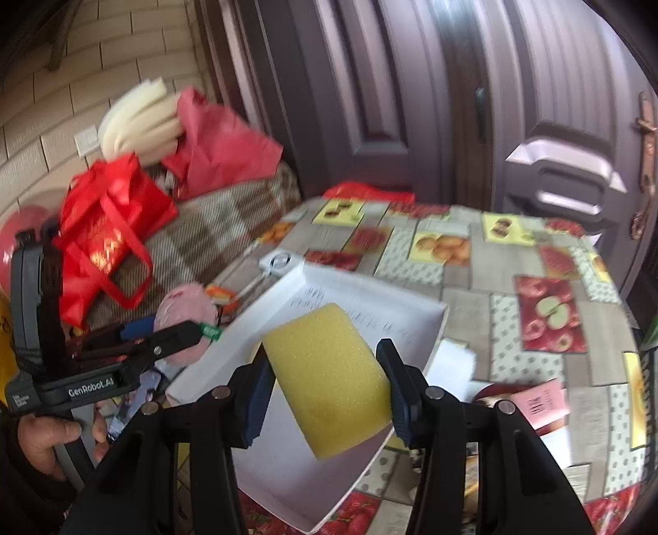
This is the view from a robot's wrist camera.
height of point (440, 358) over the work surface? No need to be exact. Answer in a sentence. Its height is 1 inch.
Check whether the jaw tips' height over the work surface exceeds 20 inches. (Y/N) N.
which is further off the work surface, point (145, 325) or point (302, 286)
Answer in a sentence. Point (145, 325) is higher.
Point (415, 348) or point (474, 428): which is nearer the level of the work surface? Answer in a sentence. Point (415, 348) is lower.
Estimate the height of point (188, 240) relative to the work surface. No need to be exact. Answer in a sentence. It's 3 inches up.
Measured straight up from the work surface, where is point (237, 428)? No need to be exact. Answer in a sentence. Its height is 8 inches.
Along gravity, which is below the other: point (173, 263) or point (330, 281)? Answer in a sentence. It's point (330, 281).
